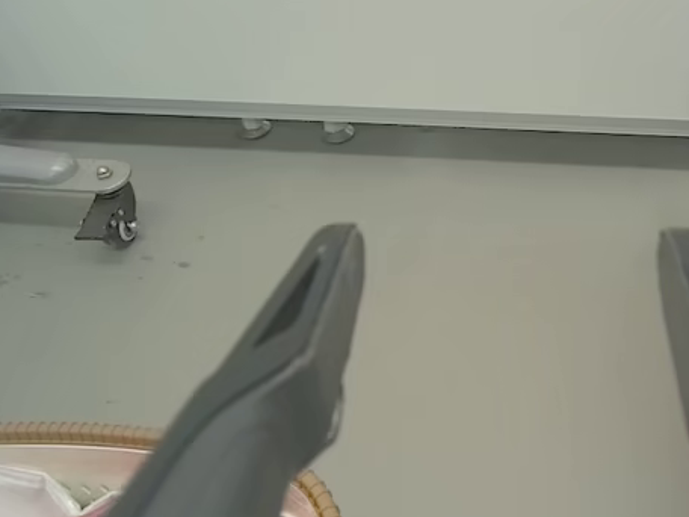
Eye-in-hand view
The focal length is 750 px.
- Range to the spot at pixel (348, 487), in inches? Roughly is fine.
= 23
- Depth to the spot at pixel (313, 94), please. In inches, please. Roughly is fine.
= 31
- Measure the straight-line distance from the spot at pixel (313, 94) to the spot at pixel (245, 38). In inches, please. Roughly is fine.
= 3
